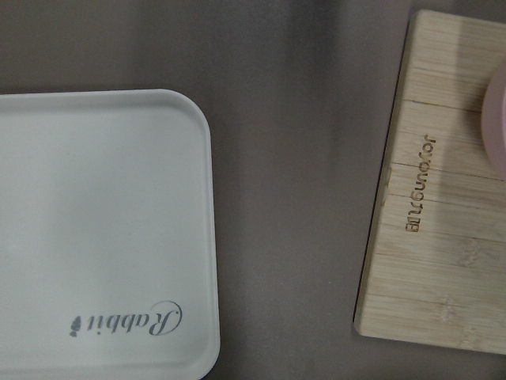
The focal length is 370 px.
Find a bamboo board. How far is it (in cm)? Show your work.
Pixel: (443, 182)
Edge pixels: (428, 344), (473, 19)
Size in pixels = √((473 - 428)² + (344 - 19)²) = 328 px
Actual size ≈ 23.4 cm
Depth = focal length × actual size / size in pixels = 370 × 23.4 / 328 = 26.4 cm
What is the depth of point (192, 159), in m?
0.27
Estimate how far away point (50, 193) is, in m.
0.27
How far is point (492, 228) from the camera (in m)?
0.26
